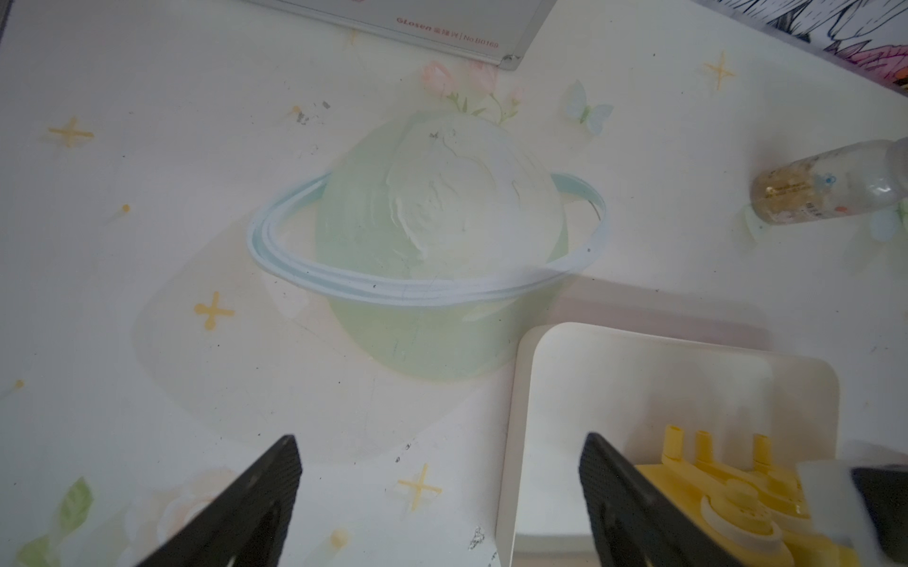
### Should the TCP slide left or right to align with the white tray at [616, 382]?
right

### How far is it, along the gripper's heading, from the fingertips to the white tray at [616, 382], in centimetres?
13.4

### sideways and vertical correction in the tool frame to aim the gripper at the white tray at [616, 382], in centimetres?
14.2 right; 10.6 down

